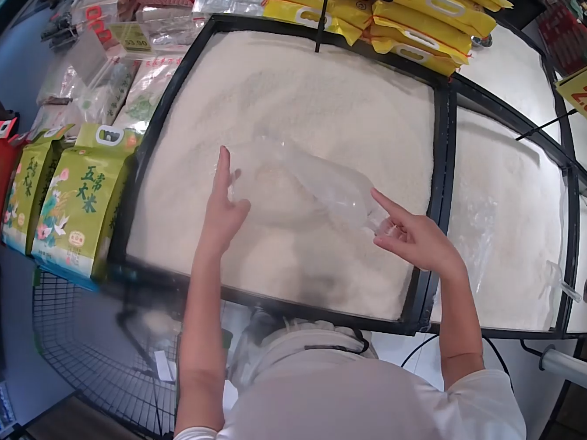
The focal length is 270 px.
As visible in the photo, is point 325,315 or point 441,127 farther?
point 441,127

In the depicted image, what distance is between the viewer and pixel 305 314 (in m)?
0.571

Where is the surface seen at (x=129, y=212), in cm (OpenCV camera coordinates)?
(-42.5, -2.5, 60.3)

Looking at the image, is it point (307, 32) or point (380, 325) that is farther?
point (307, 32)

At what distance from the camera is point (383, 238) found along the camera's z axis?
0.385 m

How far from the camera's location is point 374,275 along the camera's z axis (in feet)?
2.110

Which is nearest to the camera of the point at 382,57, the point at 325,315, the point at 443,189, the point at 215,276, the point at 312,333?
the point at 215,276

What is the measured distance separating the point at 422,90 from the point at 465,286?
0.705 meters

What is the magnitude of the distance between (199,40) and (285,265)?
2.410 feet

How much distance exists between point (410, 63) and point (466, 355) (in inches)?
32.85

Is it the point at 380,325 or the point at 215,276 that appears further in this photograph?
the point at 380,325

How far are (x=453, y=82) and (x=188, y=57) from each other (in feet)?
2.765

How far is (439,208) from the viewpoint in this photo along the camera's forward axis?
63.6cm

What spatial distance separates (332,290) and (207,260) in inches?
13.93

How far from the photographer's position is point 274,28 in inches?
27.49

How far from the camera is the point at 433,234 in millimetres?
343

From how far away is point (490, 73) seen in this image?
0.820 m

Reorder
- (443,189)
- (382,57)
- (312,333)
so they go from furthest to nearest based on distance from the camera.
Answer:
(382,57) > (443,189) > (312,333)

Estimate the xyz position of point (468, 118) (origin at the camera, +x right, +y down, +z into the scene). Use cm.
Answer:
(61.4, -37.8, 76.8)

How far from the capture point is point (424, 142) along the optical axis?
27.47 inches

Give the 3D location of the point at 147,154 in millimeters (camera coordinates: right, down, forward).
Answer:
(-387, -174, 623)

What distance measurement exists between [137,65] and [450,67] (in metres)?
1.152

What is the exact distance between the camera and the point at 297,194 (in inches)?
23.86
